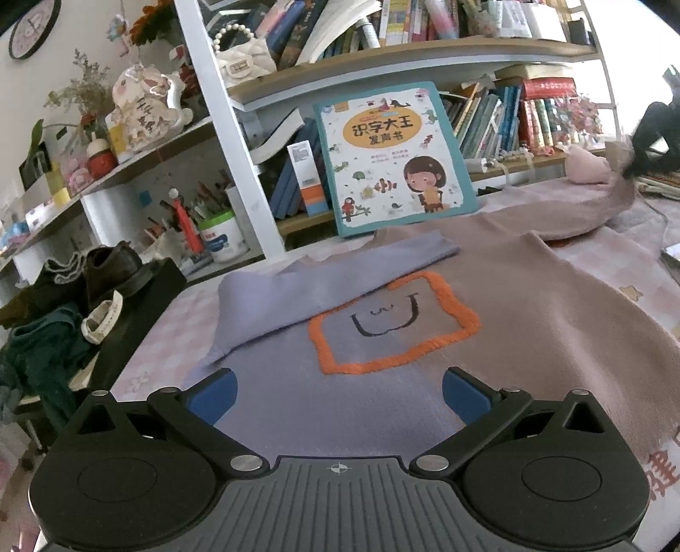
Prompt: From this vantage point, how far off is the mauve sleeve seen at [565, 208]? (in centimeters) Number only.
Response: 37.2

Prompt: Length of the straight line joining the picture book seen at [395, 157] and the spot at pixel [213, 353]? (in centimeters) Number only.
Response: 43.3

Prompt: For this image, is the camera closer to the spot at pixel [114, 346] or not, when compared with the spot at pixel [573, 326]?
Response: no

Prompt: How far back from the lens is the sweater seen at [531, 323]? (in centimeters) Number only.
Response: 21.4

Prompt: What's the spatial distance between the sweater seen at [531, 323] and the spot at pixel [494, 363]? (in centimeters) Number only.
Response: 5.4

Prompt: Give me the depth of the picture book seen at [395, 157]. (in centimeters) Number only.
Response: 51.8

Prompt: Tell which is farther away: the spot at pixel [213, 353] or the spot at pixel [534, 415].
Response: spot at pixel [213, 353]

